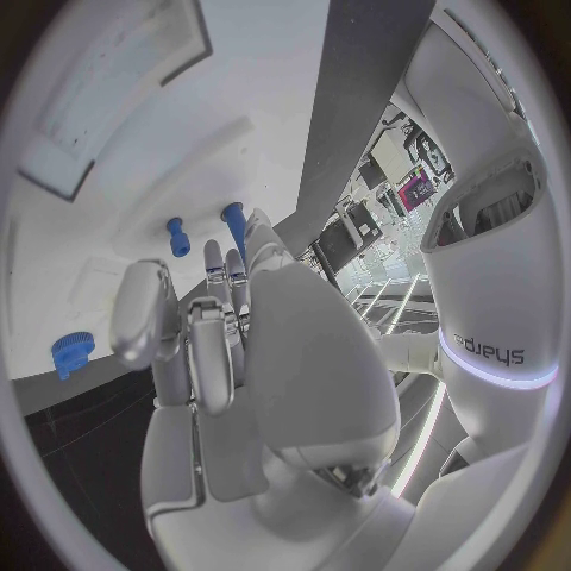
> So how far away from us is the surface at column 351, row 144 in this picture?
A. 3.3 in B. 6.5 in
B
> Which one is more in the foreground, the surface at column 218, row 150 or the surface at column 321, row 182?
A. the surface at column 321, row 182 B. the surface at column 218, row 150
B
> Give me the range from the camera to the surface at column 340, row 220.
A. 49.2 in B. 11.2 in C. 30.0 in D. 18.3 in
A
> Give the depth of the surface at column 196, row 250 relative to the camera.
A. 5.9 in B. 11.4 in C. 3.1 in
A
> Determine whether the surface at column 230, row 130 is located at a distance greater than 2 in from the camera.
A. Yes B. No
A
